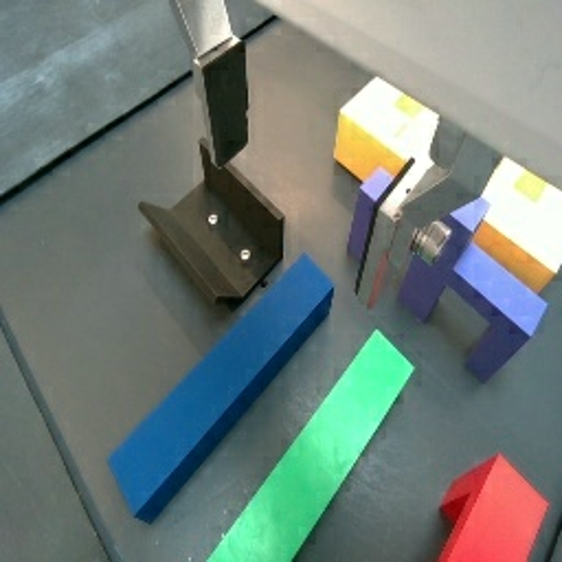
- At what distance from the camera does the spot at pixel (x=172, y=385) appear? [millimetres] A rough figure will do.
- 299 mm
- What's the range from the camera to the spot at pixel (x=530, y=192)? [millimetres] A rough figure will do.
- 320 mm
- What's farther from the viewpoint: the spot at pixel (x=479, y=514) or the spot at pixel (x=66, y=163)?
- the spot at pixel (x=66, y=163)
- Depth-wise, the spot at pixel (x=121, y=235) or the spot at pixel (x=279, y=453): which comes first?
- the spot at pixel (x=279, y=453)
- What distance is there between the spot at pixel (x=310, y=139) and the spot at pixel (x=479, y=514)? [millimetres] A rough figure will do.
- 344 mm
- Can you tell how far the spot at pixel (x=310, y=139) is from the camera? [millimetres] A rough figure will do.
- 434 mm
- What's the 3D distance the spot at pixel (x=66, y=163) to the spot at pixel (x=121, y=235)? [millimetres] A rough figure will do.
- 126 mm
